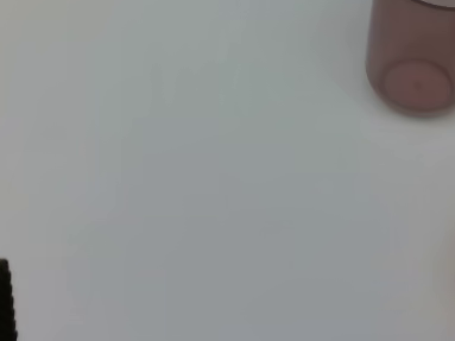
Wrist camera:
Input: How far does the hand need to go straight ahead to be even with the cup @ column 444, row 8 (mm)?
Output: 197 mm
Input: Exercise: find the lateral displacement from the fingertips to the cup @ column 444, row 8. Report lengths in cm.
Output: 9.2 cm to the right
